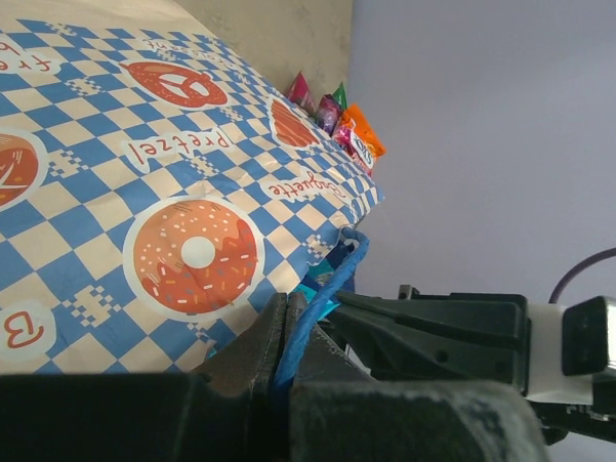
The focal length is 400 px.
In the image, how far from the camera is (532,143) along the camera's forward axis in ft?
2.54

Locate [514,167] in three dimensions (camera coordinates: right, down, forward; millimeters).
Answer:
(412, -127, 790)

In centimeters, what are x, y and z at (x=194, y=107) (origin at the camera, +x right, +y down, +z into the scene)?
(-5.9, -6.4, 20.5)

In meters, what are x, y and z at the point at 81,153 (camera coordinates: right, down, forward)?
(-0.085, -0.029, 0.148)

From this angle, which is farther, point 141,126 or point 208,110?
point 208,110

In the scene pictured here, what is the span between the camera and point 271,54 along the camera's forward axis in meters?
0.65

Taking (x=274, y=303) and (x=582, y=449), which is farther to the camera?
(x=582, y=449)

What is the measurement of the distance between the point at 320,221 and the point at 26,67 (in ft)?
0.47

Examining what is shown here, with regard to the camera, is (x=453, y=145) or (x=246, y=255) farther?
(x=453, y=145)

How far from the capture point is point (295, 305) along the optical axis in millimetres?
123

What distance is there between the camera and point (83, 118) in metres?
0.16

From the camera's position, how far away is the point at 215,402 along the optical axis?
42 millimetres

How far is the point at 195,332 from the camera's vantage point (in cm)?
13.4

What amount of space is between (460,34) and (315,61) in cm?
33.5

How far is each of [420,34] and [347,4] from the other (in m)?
0.18

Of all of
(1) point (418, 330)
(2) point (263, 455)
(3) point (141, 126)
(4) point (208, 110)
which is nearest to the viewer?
(2) point (263, 455)

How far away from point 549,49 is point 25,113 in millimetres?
904

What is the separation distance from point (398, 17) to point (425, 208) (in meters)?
0.45

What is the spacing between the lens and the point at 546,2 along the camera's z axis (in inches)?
30.58

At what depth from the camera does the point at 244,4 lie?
23.08 inches

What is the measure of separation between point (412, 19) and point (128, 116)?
90.5 cm

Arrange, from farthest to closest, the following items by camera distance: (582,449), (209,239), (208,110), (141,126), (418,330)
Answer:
(582,449)
(418,330)
(208,110)
(141,126)
(209,239)

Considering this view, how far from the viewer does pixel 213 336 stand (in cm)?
13.7
